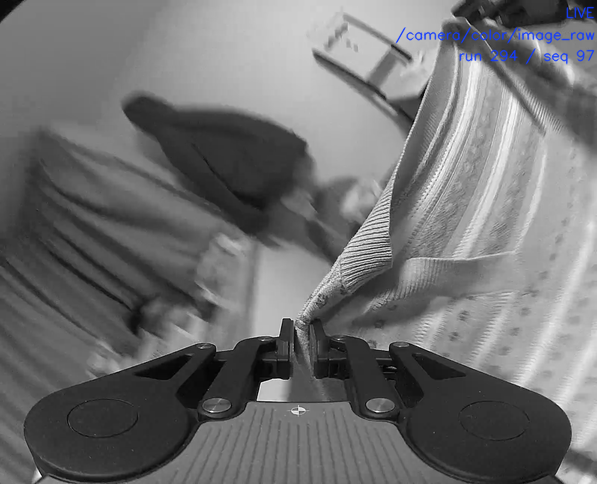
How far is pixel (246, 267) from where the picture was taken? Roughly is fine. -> 1.2 m
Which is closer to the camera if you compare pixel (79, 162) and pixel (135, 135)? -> Pixel (79, 162)
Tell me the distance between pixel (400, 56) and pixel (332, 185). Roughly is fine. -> 0.9 m
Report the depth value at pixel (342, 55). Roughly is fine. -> 1.2 m
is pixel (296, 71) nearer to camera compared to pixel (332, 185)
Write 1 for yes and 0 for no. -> 1
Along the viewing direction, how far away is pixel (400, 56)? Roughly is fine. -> 1.2 m
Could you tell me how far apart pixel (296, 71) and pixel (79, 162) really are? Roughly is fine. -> 1.2 m
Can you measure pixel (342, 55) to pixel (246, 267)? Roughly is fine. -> 1.2 m
